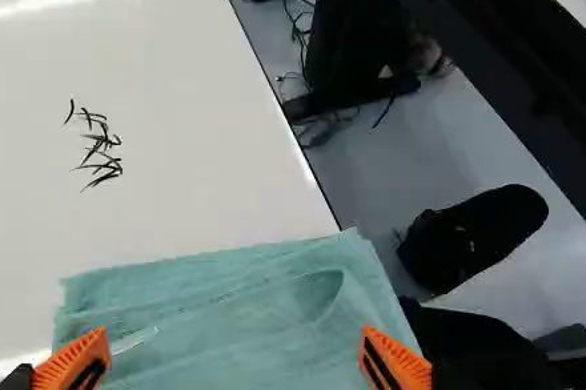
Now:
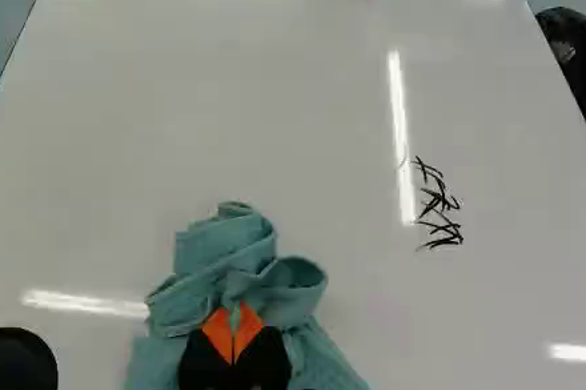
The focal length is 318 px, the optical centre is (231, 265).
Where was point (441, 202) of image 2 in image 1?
[104, 143]
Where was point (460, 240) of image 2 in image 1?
[120, 171]
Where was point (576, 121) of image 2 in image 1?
[236, 35]
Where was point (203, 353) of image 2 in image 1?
moved
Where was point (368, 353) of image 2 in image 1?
[27, 302]
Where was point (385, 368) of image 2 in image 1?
[44, 310]
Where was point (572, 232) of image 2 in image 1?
[226, 134]
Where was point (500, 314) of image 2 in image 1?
[156, 227]
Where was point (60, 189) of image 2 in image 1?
out of view
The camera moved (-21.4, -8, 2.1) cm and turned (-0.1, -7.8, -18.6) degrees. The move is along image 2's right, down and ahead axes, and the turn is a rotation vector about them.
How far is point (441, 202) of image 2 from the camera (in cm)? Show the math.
Same point in image 1: (104, 143)
Lens distortion: small
Corrected for the turn = (104, 143) rotated by (0.1, 7.8, 18.6) degrees = (194, 120)
Shift in x = 194 − 441 = -247 px
Pixels from centre = 194 − 231 = -37 px
Depth = (focal length × move right − pixels from centre × move ahead) ÷ shift = (318 × (-21.4) − (-37) × 2.1) ÷ (-247) = (-6805.2 − (-77.7)) ÷ (-247) = -6727.5 ÷ (-247) = 27.2 cm
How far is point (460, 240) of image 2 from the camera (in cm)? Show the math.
Same point in image 1: (120, 171)
Lens distortion: small
Corrected for the turn = (120, 171) rotated by (0.1, 7.8, 18.6) degrees = (200, 150)
Shift in x = 200 − 460 = -260 px
Pixels from centre = 200 − 231 = -31 px
Depth = (focal length × move right − pixels from centre × move ahead) ÷ shift = (318 × (-21.4) − (-31) × 2.1) ÷ (-260) = (-6805.2 − (-65.1)) ÷ (-260) = -6740.1 ÷ (-260) = 25.9 cm
